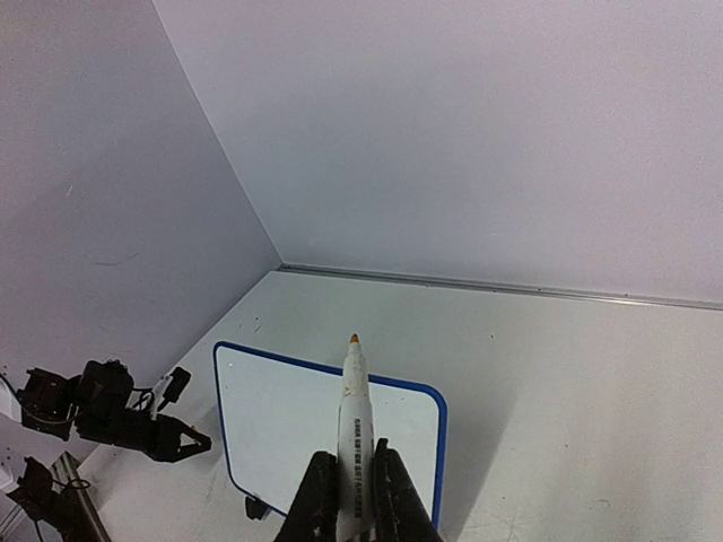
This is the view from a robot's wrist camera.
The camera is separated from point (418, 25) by forty-six centimetres.
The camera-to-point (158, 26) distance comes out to seventy-two centimetres.
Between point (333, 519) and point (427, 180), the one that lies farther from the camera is point (427, 180).
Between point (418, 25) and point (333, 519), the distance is fifty-six centimetres.
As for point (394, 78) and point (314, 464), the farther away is point (394, 78).
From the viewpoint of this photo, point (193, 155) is eighty-four centimetres away.
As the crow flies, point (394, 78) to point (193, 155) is fifty-four centimetres.
